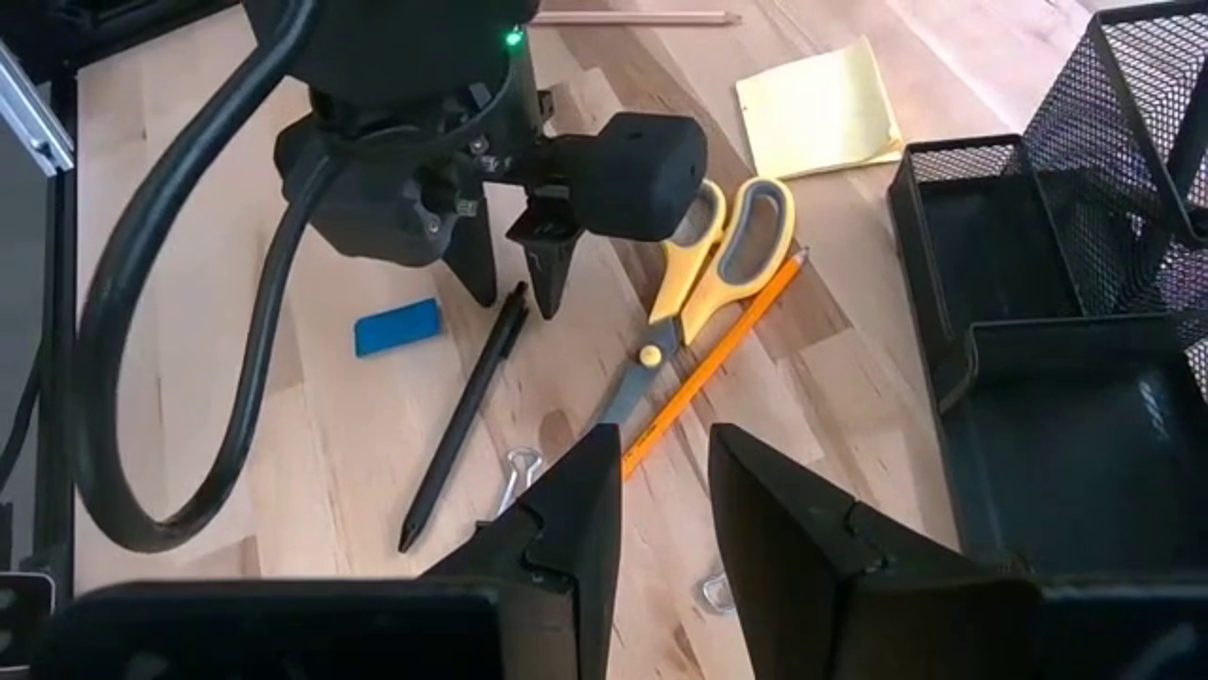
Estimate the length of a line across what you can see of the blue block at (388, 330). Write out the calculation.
Real size: about 4.7 cm
Edge pixels: (355, 340), (438, 315)
Apparent size = sqrt((438 - 355)^2 + (340 - 315)^2) = 87 px
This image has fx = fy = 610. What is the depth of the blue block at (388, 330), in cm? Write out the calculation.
Depth = focal length * real size / apparent size = 610 * 4.7 / 87 = 33.0 cm
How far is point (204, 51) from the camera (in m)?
0.458
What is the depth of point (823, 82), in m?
0.349
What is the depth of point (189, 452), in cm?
31.6
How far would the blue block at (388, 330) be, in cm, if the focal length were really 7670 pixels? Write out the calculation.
Depth = focal length * real size / apparent size = 7670 * 4.7 / 87 = 414.4 cm
